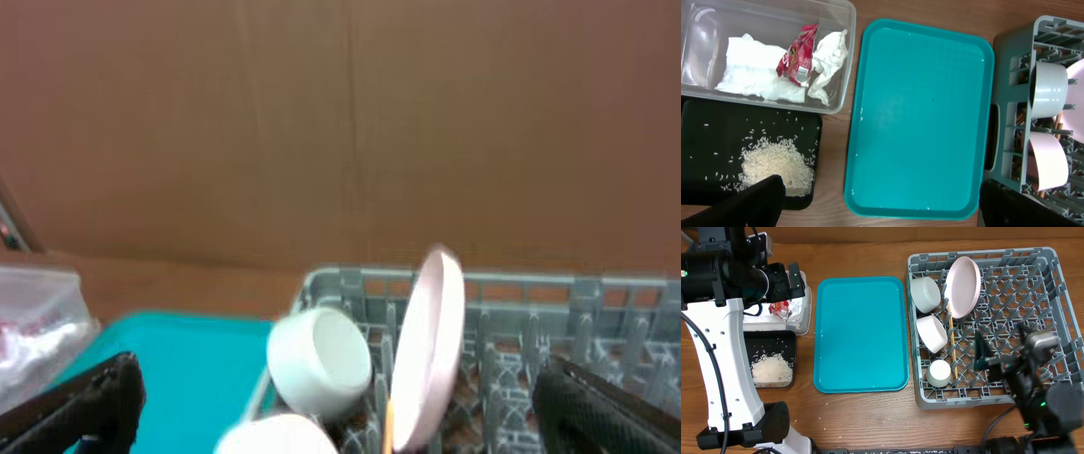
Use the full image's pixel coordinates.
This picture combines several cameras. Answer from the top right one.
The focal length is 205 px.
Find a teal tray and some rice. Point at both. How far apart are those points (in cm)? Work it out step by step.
Teal tray: at (920, 113), depth: about 45.2 cm
Rice: at (776, 166), depth: about 39.7 cm
Difference across the image: about 30.9 cm
Depth difference = 45.2 - 39.7 = 5.5 cm
Distance = sqrt(difference across the image^2 + depth difference^2) = sqrt(30.9^2 + 5.5^2) = 31.4 cm
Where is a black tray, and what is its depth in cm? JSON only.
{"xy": [706, 127], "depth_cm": 38.4}
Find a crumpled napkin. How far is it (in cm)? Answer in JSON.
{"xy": [751, 70], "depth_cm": 37.8}
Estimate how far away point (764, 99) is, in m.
0.386
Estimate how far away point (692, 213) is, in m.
0.376
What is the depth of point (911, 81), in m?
0.449
